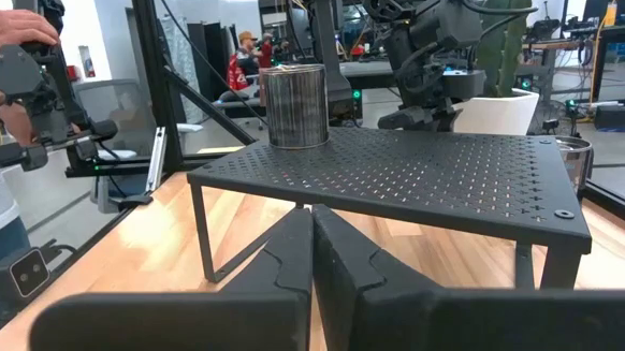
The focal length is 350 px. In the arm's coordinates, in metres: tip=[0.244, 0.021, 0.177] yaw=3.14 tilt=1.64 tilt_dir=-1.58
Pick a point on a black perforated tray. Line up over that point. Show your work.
Black perforated tray: at (478, 184)
Spot straight below the gripper: below the picture
Gap right in the picture ≈ 0.139 m
Gap up in the picture ≈ 0.152 m
Picture right, in the arm's axes = (cos(yaw), sin(yaw)) = (cos(3.14), sin(3.14)) = (-1.000, 0.002)
Picture up, in the arm's axes = (-sin(yaw), cos(yaw)) = (-0.002, -1.000)
Move = gap right × picture right + gap up × picture up = 0.139 × (-1.000, 0.002) + 0.152 × (-0.002, -1.000) = (-0.139, -0.152) m
New position = tip + move = (0.244, 0.021) + (-0.139, -0.152) = (0.105, -0.131) m
Length of the move = √((-0.139)² + (-0.152)²) = 0.206 m
Lined up before moving (within 0.02 m)? 0.206 ≥ 0.02, so no
